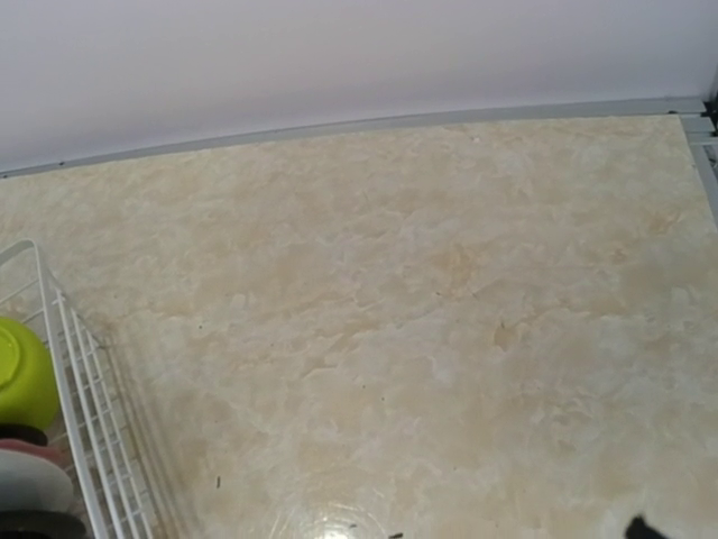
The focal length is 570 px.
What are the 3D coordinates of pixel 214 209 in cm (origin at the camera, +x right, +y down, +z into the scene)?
(-13.6, -6.0, 55.2)

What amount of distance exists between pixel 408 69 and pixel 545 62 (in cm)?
13.4

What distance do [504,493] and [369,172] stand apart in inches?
12.33

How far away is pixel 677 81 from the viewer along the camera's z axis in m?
0.51

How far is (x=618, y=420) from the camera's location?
0.35m

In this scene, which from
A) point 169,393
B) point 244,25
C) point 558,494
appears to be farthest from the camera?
point 244,25

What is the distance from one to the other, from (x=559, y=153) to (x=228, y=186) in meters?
0.32

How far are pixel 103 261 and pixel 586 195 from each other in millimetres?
458

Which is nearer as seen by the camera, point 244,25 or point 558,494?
point 558,494

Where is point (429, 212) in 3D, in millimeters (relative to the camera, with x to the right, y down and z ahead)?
(65, -49, 487)

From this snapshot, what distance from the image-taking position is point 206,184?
1.897 ft

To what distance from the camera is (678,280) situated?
39.4cm

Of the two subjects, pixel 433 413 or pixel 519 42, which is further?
pixel 519 42

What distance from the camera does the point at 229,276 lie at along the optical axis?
495 mm

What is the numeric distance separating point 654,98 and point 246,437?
1.640 ft

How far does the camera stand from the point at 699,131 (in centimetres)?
49.2

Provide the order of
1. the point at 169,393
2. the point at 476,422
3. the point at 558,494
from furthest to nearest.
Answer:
the point at 169,393 → the point at 476,422 → the point at 558,494

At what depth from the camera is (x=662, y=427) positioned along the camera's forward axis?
13.23 inches

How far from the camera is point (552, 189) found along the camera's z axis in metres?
0.47

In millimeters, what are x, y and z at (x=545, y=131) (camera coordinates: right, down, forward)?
(181, -130, 515)

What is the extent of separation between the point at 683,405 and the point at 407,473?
0.617 feet

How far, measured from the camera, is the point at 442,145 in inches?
21.00

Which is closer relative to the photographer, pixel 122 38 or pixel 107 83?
pixel 122 38
